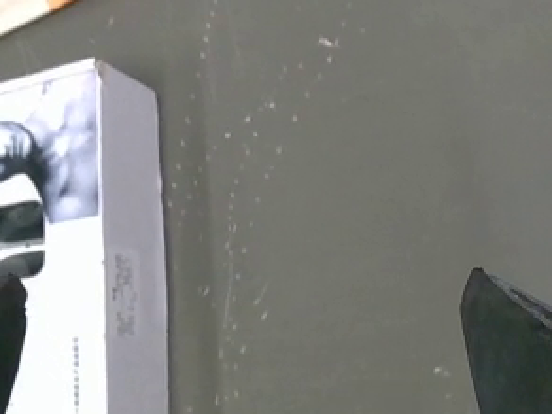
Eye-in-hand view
Of the two, the surface at (161, 140) and the surface at (483, 155), the one nearest the camera is the surface at (483, 155).
Compared with the surface at (23, 318), the surface at (309, 182) is farther from the lens by 27.7 centimetres.
From the viewpoint of this photo, the surface at (401, 42) is 42.3 centimetres away.
In this image, the depth of the surface at (131, 82) is roughly 44.9 centimetres.
distance from the surface at (309, 182) to the surface at (401, 42) is roughly 9.6 centimetres
